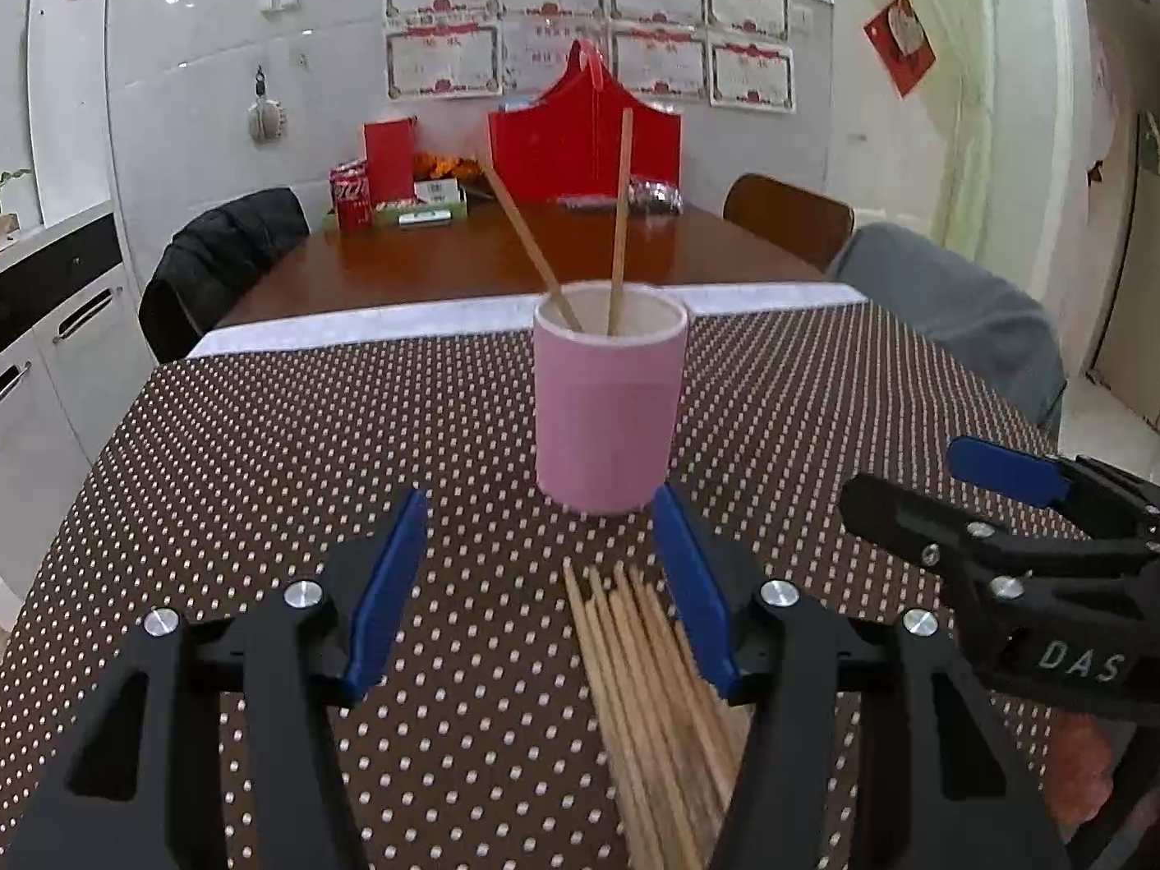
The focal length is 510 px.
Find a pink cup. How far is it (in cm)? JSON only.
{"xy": [607, 394], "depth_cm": 23.7}
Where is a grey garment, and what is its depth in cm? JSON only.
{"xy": [941, 287], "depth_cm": 52.6}
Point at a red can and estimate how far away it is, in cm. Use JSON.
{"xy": [352, 202], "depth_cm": 84.2}
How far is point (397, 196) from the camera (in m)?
1.02
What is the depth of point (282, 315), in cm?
53.1
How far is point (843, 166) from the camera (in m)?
1.35
